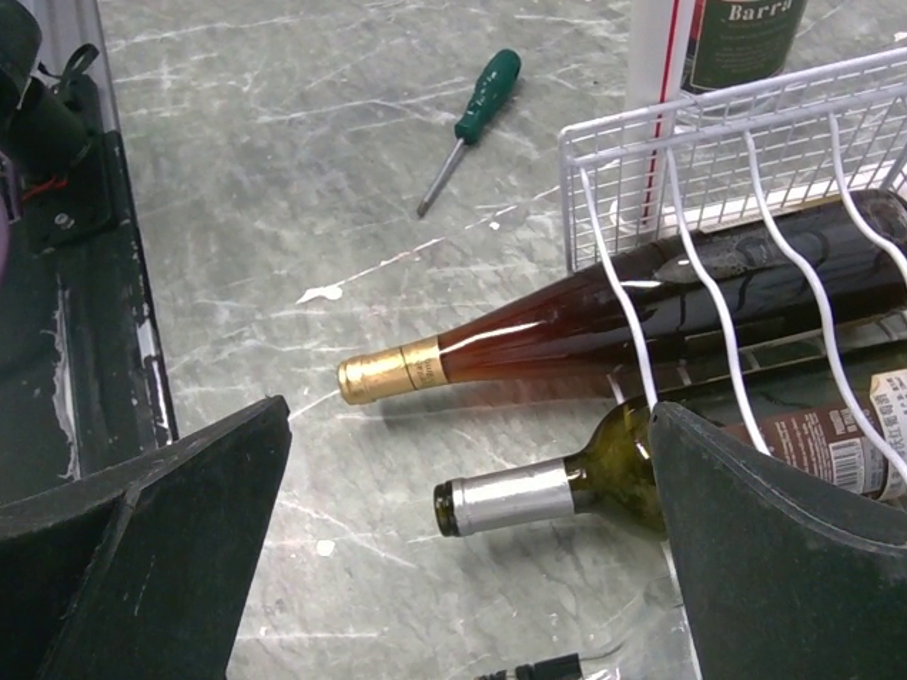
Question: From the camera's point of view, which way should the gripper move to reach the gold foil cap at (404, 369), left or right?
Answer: left

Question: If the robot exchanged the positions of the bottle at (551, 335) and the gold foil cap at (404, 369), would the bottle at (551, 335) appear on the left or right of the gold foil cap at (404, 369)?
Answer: left

